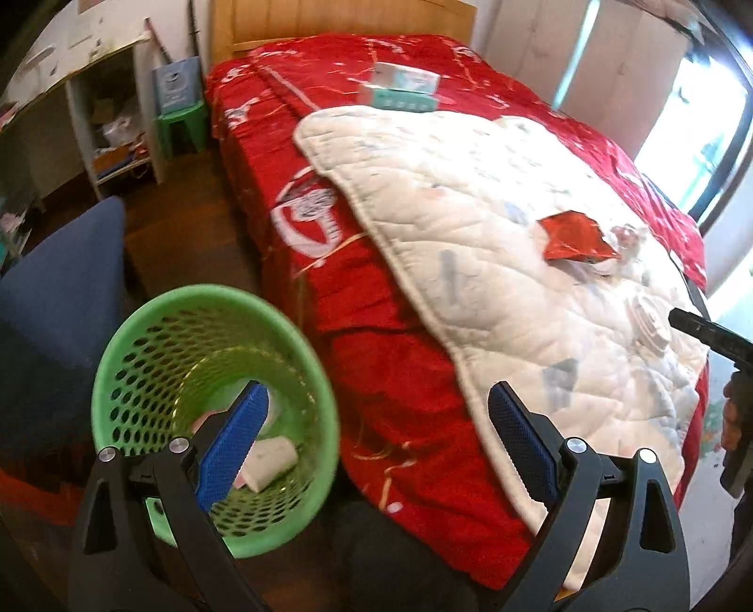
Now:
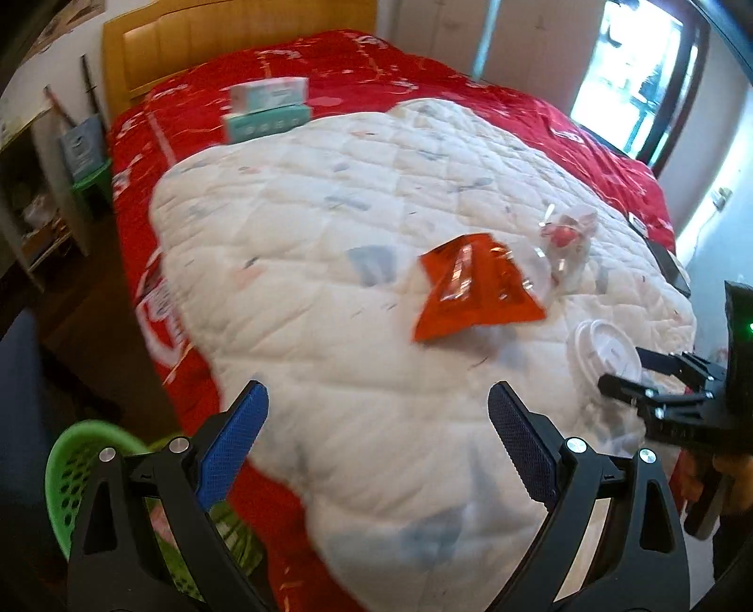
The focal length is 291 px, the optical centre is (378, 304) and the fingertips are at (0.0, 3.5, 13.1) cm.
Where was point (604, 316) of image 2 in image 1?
[647, 296]
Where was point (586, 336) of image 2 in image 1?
[636, 300]
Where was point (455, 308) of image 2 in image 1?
[567, 247]
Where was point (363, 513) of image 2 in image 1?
[516, 355]
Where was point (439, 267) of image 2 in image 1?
[553, 226]
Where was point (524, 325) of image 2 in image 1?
[599, 279]
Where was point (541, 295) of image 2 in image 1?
[611, 263]
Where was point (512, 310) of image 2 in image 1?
[602, 253]
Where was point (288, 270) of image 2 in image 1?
[464, 198]
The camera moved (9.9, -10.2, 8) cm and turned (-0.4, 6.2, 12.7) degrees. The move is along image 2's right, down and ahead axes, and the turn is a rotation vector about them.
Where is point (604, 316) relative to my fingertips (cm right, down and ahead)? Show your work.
Same point in image 1: (647, 296)
Lens distortion: too large to triangulate
Depth by eye ≈ 23.8 cm
Right of the camera ≈ 23.8 cm
Down from the camera ≈ 1.3 cm
From the fingertips = (right, down, depth) - fingertips = (23.8, 1.3, 23.8) - (0.0, 3.5, 13.1) = (23.8, -2.2, 10.7) cm
Between the fingers? no
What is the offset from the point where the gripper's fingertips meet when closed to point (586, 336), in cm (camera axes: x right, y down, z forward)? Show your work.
Same point in image 1: (636, 300)
Lens distortion: too large to triangulate
Depth by eye ≈ 20.3 cm
Right of the camera ≈ 18.0 cm
Down from the camera ≈ 2.8 cm
From the fingertips = (right, down, depth) - fingertips = (18.0, 2.8, 20.3) - (0.0, 3.5, 13.1) = (18.0, -0.7, 7.2) cm
Between the fingers? no
